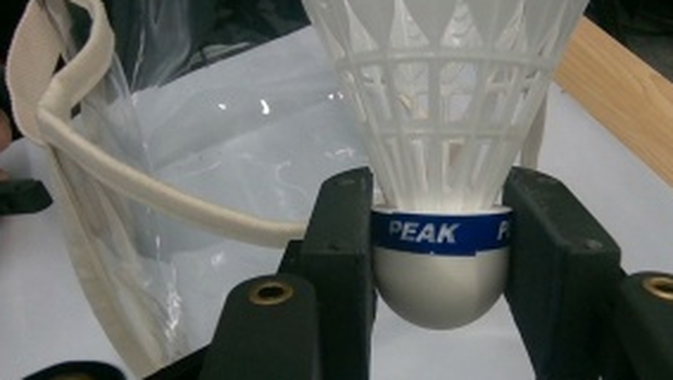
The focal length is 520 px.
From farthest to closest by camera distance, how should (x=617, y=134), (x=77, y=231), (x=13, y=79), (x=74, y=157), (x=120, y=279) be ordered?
1. (x=617, y=134)
2. (x=13, y=79)
3. (x=120, y=279)
4. (x=77, y=231)
5. (x=74, y=157)

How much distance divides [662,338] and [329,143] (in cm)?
37.1

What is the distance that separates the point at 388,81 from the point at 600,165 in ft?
1.095

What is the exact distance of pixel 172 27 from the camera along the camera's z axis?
1.188 feet

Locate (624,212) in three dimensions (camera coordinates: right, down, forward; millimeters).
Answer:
(201, 15, 338)

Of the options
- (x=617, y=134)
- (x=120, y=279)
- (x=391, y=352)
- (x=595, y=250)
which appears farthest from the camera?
(x=617, y=134)

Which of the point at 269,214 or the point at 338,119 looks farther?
the point at 338,119

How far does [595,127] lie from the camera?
15.25 inches

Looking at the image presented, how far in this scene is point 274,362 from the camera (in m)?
0.060

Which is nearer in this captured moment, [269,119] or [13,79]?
[13,79]

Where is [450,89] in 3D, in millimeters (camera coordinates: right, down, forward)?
(19, -17, 86)

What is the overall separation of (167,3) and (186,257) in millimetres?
169

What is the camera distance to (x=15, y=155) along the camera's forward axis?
0.467 m

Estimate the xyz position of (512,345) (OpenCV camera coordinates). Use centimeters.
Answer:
(10.7, 9.5, 29.9)

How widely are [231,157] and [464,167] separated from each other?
13.99 inches

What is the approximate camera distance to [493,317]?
0.312 m

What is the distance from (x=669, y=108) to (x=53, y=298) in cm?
49.9

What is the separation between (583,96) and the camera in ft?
1.430

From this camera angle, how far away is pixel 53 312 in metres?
0.372

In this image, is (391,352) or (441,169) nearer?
(441,169)

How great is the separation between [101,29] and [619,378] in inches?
7.96

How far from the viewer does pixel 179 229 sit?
1.302 feet

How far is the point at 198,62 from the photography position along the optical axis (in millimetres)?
490
